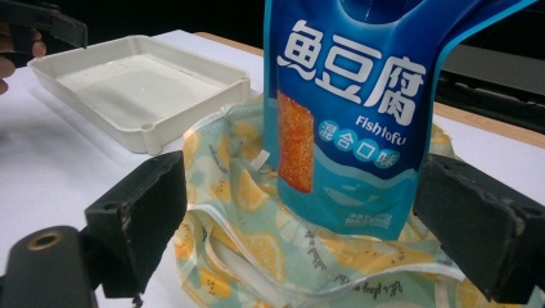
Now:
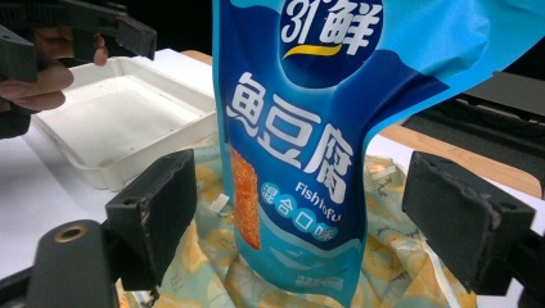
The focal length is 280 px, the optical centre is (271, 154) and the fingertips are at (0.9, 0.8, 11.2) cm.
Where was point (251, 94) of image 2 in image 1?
[305, 41]
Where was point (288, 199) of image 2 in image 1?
[348, 133]
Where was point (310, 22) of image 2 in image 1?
out of view
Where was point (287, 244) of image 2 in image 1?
[344, 178]
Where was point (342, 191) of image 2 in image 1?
[410, 113]
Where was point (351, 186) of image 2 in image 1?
[419, 107]
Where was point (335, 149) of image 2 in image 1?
[401, 75]
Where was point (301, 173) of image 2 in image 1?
[361, 108]
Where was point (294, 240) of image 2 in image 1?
[353, 173]
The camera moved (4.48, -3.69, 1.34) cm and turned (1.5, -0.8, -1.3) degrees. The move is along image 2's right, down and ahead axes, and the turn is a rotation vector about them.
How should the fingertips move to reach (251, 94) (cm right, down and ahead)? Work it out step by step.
Match in image 1: (305, 41)
Lens distortion: small
Corrected for the turn = (305, 41) rotated by (-1.5, 0.8, 1.3) degrees = (311, 50)
Shift in x = 311 - 251 = 60 px
Pixels from centre = 311 - 271 = 40 px
Depth = (focal length * move right - pixels from centre * move ahead) / shift = (280 * 4.48 - 40 * 1.34) / 60 = (1254.4 - 53.6) / 60 = 1200.8 / 60 = 20.0 cm
Right of the camera = (x - centre x) * depth / focal length = (251 - 271) * 20.0 / 280 = -1.4 cm
Down from the camera = (y - centre y) * depth / focal length = (94 - 154) * 20.0 / 280 = -4.3 cm
Offset = (right, down, depth) - fingertips = (-1.4, -4.3, 20.0) - (0.9, 0.8, 11.2) = (-2.3, -5.1, 8.8) cm
Would closing now pinch that exact spot? no
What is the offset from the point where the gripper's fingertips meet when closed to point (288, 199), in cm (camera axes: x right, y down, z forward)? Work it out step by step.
Match in image 1: (348, 133)
Lens distortion: small
Corrected for the turn = (348, 133) rotated by (-1.5, 0.8, 1.3) degrees = (352, 142)
Shift in x = 352 - 288 = 64 px
Pixels from centre = 352 - 271 = 81 px
Depth = (focal length * move right - pixels from centre * move ahead) / shift = (280 * 4.48 - 81 * 1.34) / 64 = (1254.4 - 108.54) / 64 = 1145.86 / 64 = 17.9 cm
Right of the camera = (x - centre x) * depth / focal length = (288 - 271) * 17.9 / 280 = 1.1 cm
Down from the camera = (y - centre y) * depth / focal length = (199 - 154) * 17.9 / 280 = 2.9 cm
Offset = (right, down, depth) - fingertips = (1.1, 2.9, 17.9) - (0.9, 0.8, 11.2) = (0.2, 2.1, 6.7) cm
Would closing now pinch that exact spot? no
